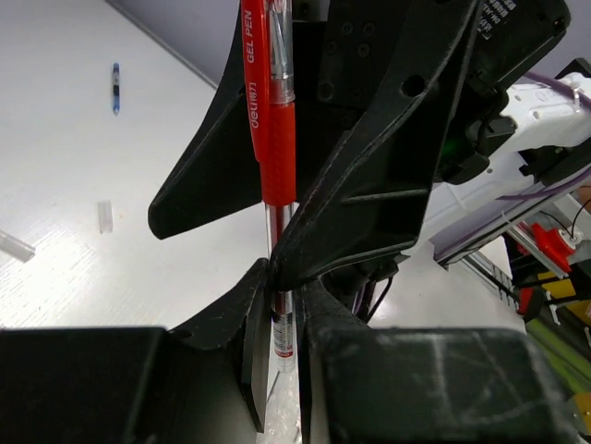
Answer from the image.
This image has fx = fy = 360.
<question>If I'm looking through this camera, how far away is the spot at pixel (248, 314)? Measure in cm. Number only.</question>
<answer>8.9</answer>
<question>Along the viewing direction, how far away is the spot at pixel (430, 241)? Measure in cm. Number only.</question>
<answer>90.5</answer>
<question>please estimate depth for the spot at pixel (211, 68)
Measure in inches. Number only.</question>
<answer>31.2</answer>
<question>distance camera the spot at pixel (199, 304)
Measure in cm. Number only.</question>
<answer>46.7</answer>
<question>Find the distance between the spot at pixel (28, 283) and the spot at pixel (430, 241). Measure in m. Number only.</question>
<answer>0.813</answer>
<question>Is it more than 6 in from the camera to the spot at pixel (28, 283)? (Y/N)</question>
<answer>Y</answer>
